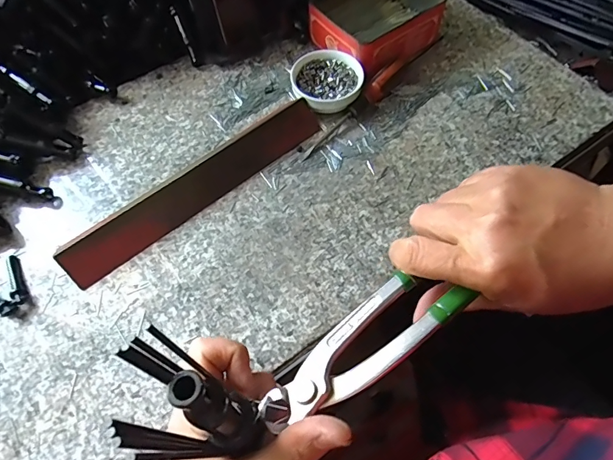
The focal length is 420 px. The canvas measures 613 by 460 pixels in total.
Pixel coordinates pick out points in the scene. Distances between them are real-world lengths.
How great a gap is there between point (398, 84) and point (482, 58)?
0.354ft

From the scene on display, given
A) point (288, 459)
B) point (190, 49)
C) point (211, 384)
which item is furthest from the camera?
point (190, 49)

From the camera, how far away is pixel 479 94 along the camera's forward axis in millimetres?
444

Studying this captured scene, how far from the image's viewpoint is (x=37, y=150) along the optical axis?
15.94 inches

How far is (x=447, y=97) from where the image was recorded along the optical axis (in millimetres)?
445

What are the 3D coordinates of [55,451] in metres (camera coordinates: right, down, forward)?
(-0.175, 0.154, 0.292)

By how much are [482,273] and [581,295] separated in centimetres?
5.2

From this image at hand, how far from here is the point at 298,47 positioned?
1.609 ft

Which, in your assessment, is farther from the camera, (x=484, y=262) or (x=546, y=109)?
(x=546, y=109)

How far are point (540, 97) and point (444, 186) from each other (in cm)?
15.9

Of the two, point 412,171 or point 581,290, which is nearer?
point 581,290

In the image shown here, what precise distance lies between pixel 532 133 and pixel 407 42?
159 millimetres

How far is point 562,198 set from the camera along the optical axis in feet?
0.697

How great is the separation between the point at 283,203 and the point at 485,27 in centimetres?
33.5

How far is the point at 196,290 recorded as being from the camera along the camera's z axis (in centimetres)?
34.7

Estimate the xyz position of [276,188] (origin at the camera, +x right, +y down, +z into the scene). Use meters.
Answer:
(-0.028, -0.039, 0.394)

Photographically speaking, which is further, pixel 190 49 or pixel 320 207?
pixel 190 49

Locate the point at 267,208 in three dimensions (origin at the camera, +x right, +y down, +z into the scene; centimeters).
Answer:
(-3.6, -1.9, 38.3)

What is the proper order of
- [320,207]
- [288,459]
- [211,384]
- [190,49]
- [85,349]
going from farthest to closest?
[190,49], [320,207], [85,349], [288,459], [211,384]

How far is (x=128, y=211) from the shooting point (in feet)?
1.191

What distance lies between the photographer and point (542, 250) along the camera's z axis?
202 mm

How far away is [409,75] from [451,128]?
82mm

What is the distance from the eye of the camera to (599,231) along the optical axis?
0.206m
